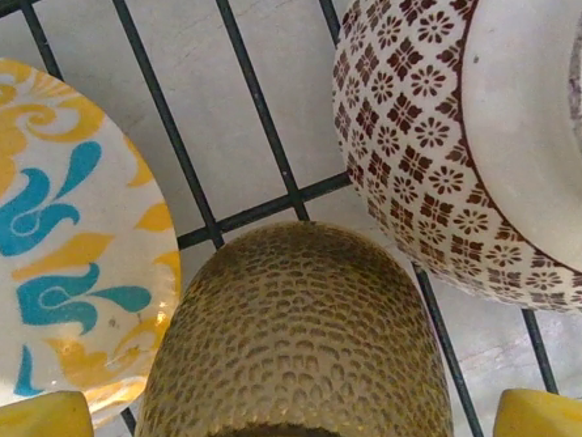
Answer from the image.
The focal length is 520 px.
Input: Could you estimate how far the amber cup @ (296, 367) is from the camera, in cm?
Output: 8.3
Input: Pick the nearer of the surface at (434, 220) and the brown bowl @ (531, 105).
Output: brown bowl @ (531, 105)
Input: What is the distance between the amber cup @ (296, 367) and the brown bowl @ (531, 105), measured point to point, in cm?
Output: 5.7
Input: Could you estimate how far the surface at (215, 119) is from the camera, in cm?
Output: 16.7
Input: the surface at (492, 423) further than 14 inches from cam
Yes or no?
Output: no
